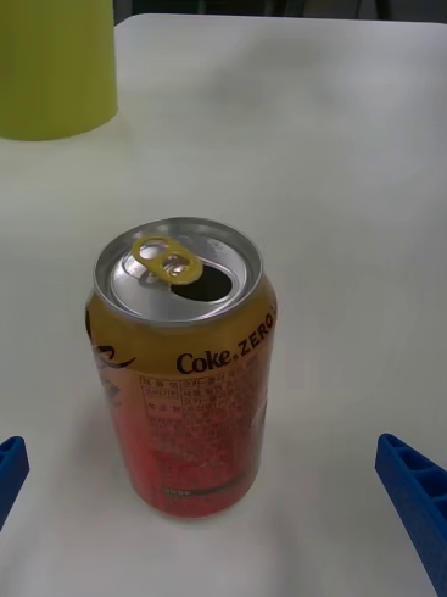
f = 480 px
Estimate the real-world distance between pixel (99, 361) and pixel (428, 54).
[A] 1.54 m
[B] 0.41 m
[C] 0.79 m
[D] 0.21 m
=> C
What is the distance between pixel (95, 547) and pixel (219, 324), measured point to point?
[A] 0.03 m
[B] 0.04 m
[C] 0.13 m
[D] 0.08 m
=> C
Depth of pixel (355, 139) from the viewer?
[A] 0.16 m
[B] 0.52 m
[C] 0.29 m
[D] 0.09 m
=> B
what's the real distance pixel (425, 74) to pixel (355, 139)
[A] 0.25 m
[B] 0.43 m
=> A
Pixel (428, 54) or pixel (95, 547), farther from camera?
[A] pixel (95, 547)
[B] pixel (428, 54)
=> B
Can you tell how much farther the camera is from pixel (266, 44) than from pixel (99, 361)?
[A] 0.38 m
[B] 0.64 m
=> B
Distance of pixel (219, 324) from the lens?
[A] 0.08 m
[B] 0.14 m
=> B
